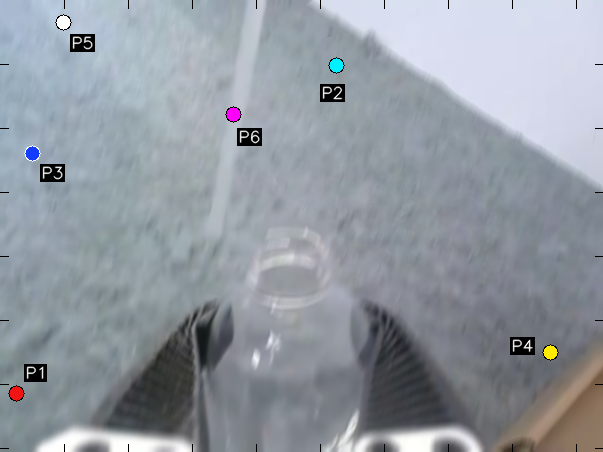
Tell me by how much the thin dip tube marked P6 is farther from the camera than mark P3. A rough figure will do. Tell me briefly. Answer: It's 2 inches farther away.
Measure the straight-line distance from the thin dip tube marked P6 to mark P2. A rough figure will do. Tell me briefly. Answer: Around 5 inches, point to point.
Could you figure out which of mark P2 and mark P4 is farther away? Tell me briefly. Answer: It would be mark P2.
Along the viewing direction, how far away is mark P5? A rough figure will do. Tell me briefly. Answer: It's about 16 inches away.
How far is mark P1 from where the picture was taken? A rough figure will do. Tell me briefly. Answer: Roughly 8 inches.
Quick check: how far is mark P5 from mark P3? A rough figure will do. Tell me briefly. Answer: I'd say 7 inches.
